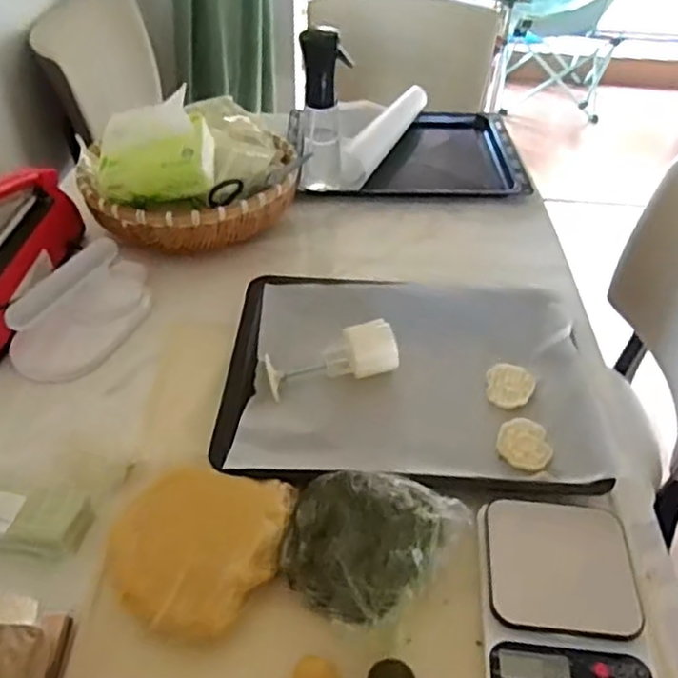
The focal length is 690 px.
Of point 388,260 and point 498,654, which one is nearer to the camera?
point 498,654

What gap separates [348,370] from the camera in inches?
31.06

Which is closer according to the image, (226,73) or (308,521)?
(308,521)

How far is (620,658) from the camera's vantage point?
1.770ft

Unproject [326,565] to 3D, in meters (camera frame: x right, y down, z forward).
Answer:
(-0.010, 0.185, 0.563)

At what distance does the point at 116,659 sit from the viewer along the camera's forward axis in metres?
0.53

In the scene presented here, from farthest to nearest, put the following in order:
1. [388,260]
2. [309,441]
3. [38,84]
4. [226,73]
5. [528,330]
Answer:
[226,73], [38,84], [388,260], [528,330], [309,441]

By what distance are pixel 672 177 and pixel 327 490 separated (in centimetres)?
81.5

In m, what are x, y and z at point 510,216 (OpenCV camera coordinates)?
(0.265, -0.188, 1.062)

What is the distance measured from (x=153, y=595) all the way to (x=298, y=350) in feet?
1.07

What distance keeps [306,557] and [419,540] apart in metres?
0.10

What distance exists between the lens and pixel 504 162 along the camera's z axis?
114.3cm

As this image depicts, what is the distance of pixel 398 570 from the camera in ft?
1.85

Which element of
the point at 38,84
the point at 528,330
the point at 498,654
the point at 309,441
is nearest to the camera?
the point at 498,654

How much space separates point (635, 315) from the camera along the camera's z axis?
115.4 cm

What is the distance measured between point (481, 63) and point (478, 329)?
1.01 m

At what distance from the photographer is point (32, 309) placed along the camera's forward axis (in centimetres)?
77.1

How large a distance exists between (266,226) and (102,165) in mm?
223

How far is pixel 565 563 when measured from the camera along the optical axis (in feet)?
1.89

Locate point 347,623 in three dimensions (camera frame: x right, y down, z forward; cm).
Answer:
(0.7, 23.0, 55.9)

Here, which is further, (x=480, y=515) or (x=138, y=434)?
(x=138, y=434)

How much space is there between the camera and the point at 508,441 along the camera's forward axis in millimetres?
711

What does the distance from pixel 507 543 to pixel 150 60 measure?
160.4 cm
